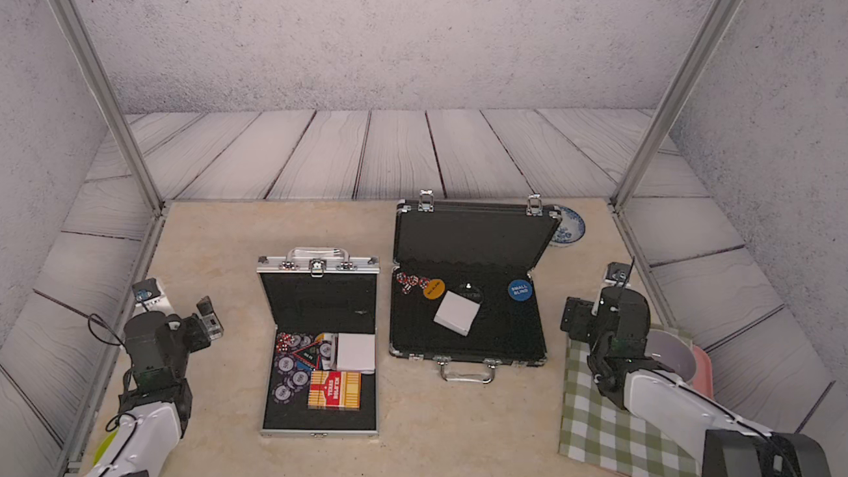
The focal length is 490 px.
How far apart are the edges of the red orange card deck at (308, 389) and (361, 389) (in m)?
0.09
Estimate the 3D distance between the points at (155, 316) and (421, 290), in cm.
54.8
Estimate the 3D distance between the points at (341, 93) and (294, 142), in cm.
17.2
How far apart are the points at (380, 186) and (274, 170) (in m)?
0.27
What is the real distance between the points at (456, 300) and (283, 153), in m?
0.53
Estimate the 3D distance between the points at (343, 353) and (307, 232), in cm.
34.7
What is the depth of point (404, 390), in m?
0.92
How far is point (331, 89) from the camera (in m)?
1.04
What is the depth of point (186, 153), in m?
1.17
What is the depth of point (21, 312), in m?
0.79
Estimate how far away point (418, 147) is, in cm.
115.6
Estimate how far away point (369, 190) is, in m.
1.25
